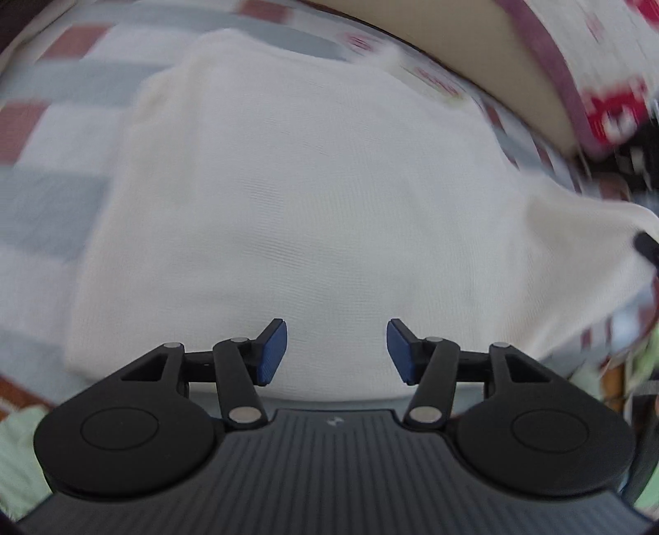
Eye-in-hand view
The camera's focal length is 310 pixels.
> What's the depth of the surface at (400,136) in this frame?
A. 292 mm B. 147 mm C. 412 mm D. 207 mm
A. 292 mm
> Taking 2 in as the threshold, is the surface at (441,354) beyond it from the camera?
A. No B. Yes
B. Yes
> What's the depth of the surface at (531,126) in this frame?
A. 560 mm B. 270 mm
A. 560 mm
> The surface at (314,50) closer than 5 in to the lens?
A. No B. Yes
A. No
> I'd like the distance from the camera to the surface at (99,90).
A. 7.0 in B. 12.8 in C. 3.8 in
A. 7.0 in
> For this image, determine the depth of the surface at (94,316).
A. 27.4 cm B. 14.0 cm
B. 14.0 cm
